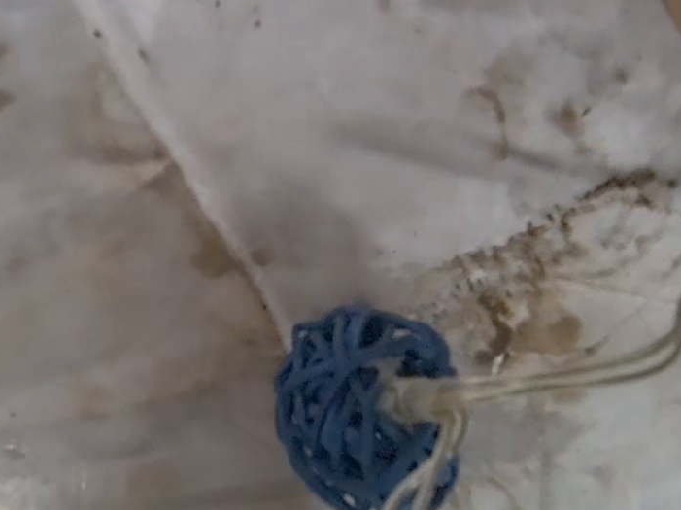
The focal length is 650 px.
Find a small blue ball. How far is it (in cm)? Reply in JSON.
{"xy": [355, 450], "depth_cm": 10.5}
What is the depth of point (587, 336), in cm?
11.4
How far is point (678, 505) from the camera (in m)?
0.122
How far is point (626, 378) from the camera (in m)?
0.116
